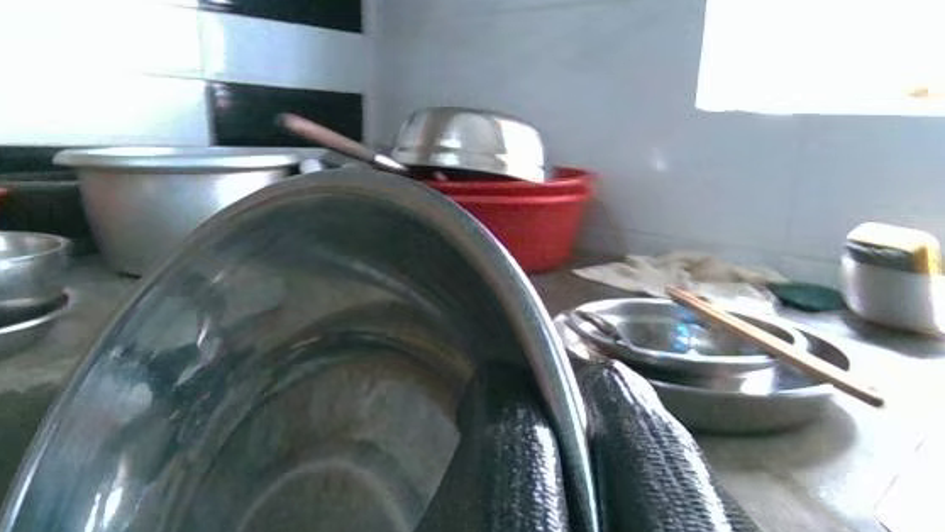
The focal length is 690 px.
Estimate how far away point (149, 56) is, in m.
0.917
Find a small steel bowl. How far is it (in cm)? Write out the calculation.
Position in the image: (447, 138)
Endpoints: (399, 132), (542, 150)
Span in pixels = √((542 − 399)² + (150 − 132)²) = 144 px
True span ≈ 17.2 cm
Distance from the camera = focal length × true span ÷ span in pixels = 690 × 17.2 ÷ 144 = 82.4 cm
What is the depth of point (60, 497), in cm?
16.1
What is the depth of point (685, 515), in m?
0.062
